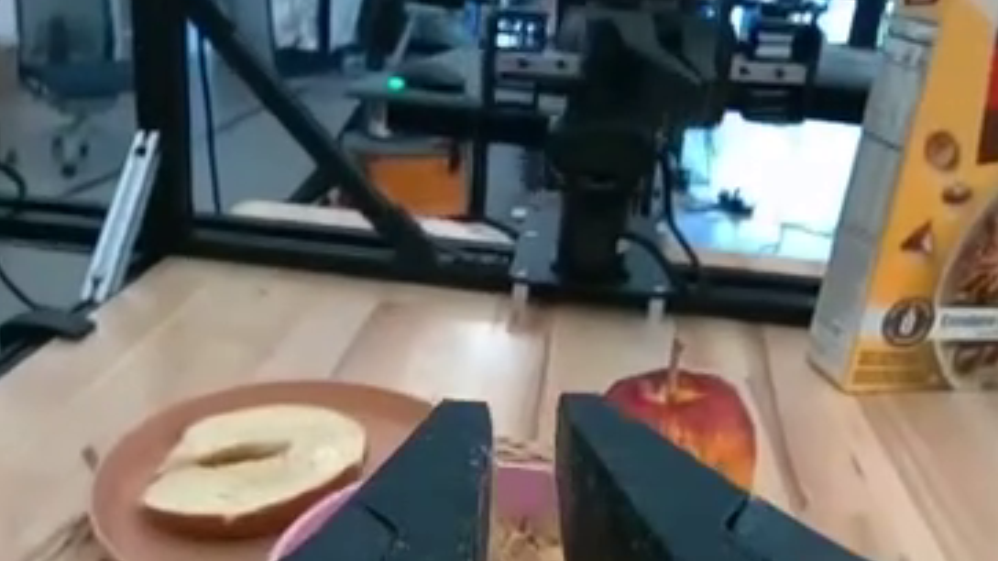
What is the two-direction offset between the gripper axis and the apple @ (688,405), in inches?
You'd move 3.6 inches to the right and 5.1 inches down.
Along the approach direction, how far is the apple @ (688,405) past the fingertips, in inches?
Still 9.1 inches.
